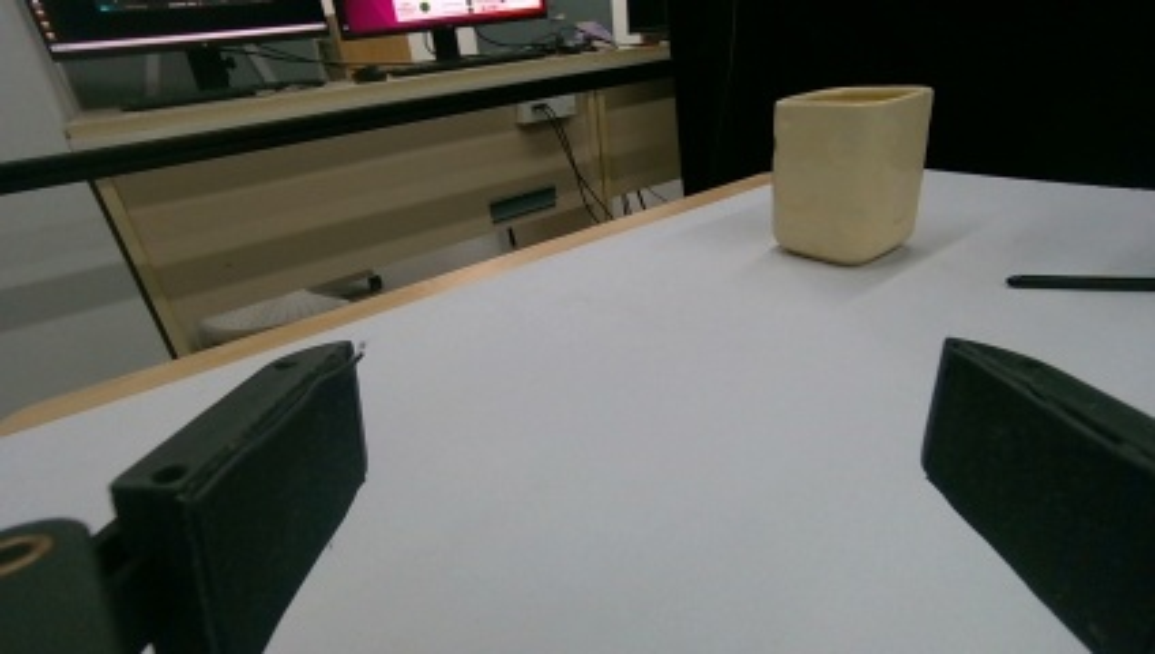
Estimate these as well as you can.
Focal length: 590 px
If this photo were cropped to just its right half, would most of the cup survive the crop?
yes
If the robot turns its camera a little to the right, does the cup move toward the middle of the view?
yes
